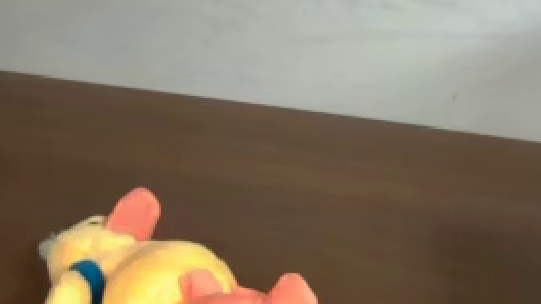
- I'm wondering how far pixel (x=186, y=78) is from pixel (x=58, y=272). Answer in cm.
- 32.7 centimeters
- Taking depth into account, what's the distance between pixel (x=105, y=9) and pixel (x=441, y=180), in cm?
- 32.8 centimeters
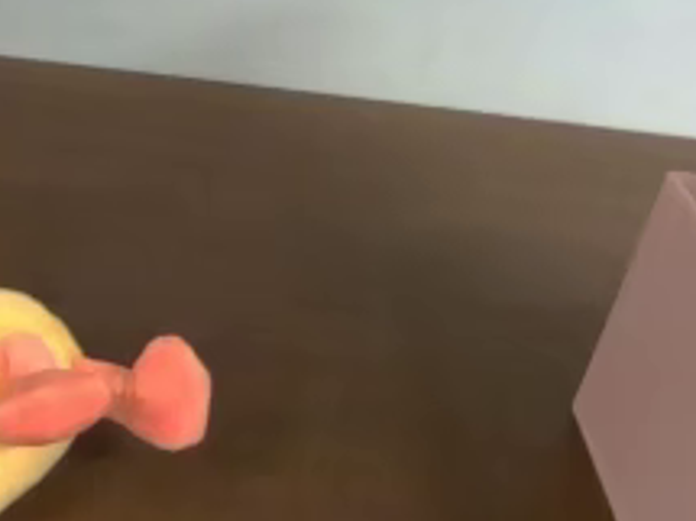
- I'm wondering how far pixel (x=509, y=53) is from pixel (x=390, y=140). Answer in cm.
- 9.8 centimeters
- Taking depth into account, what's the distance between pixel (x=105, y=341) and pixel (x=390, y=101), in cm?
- 29.6 centimeters
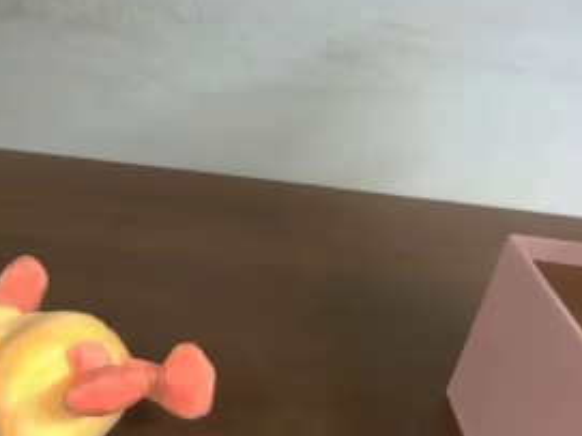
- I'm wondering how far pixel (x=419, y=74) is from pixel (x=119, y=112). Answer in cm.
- 25.2 centimeters
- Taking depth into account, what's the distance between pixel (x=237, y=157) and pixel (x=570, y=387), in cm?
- 38.8 centimeters
